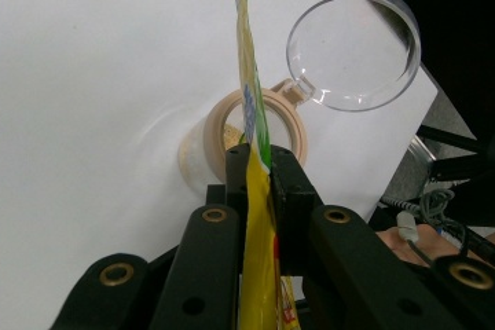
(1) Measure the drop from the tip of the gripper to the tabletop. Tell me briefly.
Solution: The fingertips are 7.1 inches off the tabletop.
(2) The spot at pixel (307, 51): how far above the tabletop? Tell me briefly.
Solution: The spot at pixel (307, 51) is 4.8 inches above the tabletop.
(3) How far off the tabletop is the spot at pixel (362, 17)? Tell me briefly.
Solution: Relative to the tabletop, the height of the spot at pixel (362, 17) is 6.3 inches.
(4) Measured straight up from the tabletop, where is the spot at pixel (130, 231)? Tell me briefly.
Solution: Relative to the tabletop, the height of the spot at pixel (130, 231) is 0.0 inches.
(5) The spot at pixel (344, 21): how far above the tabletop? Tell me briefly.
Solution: The spot at pixel (344, 21) is 5.9 inches above the tabletop.
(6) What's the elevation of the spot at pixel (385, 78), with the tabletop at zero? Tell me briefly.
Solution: Measured up from the tabletop, the spot at pixel (385, 78) is at 5.9 inches.
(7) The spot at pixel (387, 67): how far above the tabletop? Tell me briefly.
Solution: The spot at pixel (387, 67) is 6.0 inches above the tabletop.
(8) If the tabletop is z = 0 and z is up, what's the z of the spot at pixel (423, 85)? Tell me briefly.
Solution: Relative to the tabletop, the height of the spot at pixel (423, 85) is 0.0 inches.
